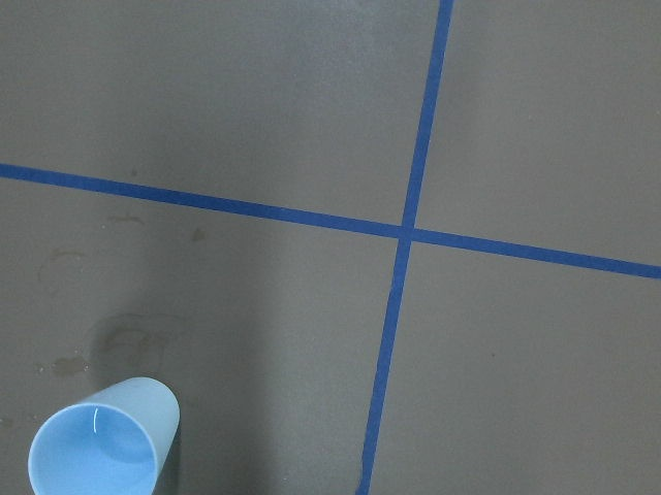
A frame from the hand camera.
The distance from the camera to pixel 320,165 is 0.356 m.
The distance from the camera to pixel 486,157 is 0.360 m.
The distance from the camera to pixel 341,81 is 0.353 m.
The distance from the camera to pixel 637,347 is 0.371 m.
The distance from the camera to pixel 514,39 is 0.356 m.
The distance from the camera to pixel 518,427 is 0.371 m.
